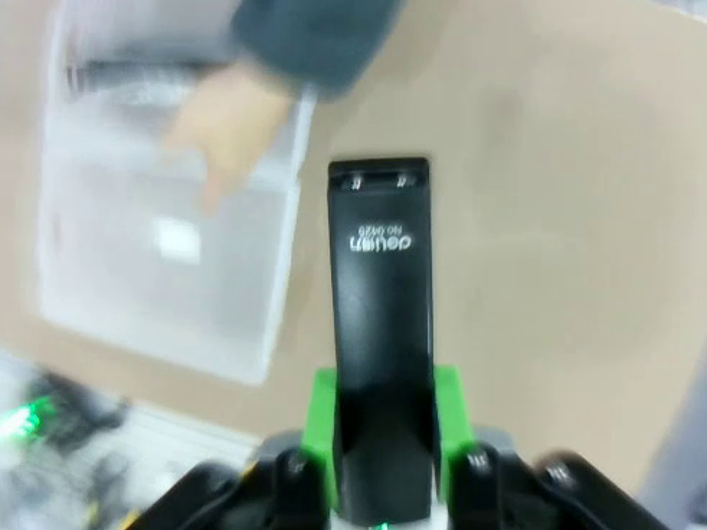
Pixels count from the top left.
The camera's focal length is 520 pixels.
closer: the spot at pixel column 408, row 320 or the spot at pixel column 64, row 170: the spot at pixel column 408, row 320
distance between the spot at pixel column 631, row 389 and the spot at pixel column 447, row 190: 32.3 cm
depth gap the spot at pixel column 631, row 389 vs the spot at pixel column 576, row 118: 7.3 cm
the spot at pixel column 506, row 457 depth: 10.6 cm
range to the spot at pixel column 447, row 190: 51.2 cm
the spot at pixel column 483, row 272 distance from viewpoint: 53.1 cm
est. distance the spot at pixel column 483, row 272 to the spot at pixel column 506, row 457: 43.8 cm
